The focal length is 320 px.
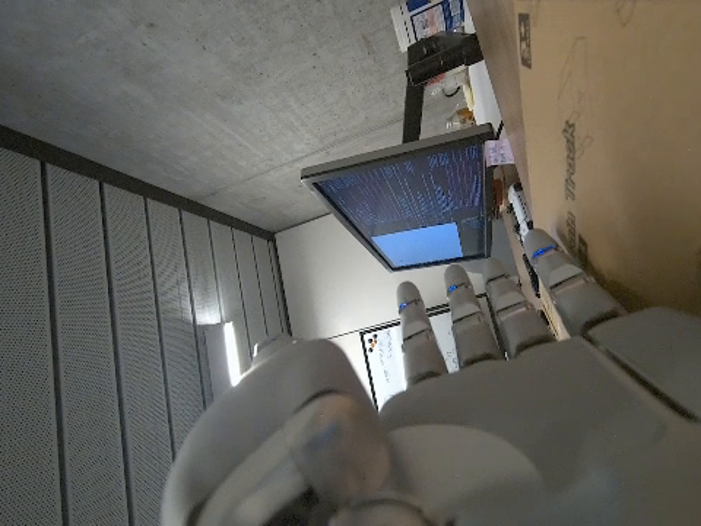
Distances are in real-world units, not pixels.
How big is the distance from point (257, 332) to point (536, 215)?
2181mm

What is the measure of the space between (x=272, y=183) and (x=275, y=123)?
49.4 cm

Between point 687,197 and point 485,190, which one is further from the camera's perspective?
point 485,190

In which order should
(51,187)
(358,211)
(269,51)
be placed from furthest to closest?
(51,187) > (269,51) > (358,211)

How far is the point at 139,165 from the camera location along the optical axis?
168.0 cm

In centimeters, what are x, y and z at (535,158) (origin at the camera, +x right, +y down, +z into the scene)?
(10.6, -5.5, 17.4)

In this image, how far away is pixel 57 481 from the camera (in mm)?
1165

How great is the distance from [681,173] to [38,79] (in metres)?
1.624

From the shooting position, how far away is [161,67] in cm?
122.1

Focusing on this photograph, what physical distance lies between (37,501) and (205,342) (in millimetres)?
800

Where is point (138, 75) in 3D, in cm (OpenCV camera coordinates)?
(-70.0, -57.7, 123.5)

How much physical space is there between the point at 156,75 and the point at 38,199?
629mm

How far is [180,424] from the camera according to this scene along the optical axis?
1.577m

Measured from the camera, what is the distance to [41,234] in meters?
1.356

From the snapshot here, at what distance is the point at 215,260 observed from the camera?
6.826ft

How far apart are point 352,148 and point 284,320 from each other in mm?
1285

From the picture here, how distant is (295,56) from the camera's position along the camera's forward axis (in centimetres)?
125.3

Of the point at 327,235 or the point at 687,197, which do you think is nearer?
the point at 687,197

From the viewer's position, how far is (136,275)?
1623 millimetres

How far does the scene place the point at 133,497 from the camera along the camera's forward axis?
52.19 inches

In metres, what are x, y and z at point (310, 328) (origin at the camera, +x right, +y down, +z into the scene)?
(-0.284, 0.456, 2.490)

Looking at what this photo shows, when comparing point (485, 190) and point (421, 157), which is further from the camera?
point (485, 190)

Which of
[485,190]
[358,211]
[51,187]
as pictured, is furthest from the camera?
[51,187]
